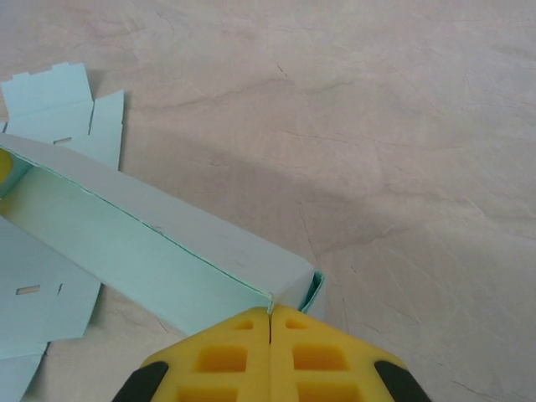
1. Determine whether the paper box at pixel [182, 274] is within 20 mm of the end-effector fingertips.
no
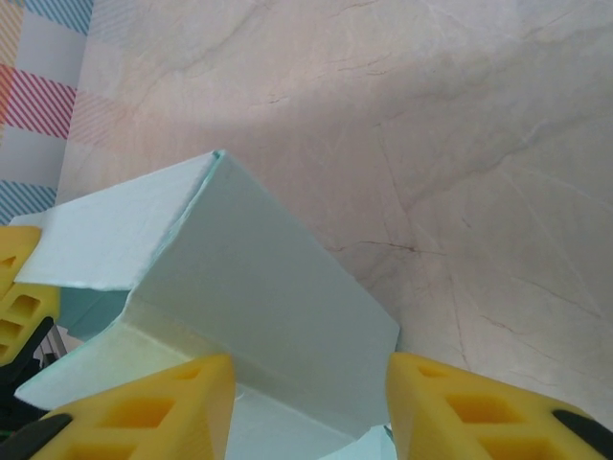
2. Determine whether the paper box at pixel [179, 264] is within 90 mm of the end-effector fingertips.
yes
